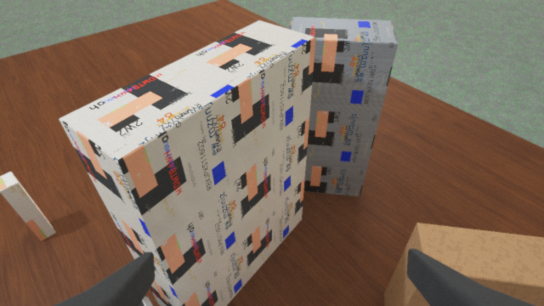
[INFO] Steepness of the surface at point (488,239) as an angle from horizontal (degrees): 0°
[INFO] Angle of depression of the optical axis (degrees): 42°
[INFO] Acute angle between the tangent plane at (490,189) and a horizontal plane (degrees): 0°
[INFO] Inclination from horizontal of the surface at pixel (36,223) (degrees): 90°
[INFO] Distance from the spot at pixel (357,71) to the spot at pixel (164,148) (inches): 8.4 inches
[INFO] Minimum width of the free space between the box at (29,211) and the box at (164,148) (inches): 6.6 inches
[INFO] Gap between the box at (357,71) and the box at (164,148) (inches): 1.0 inches
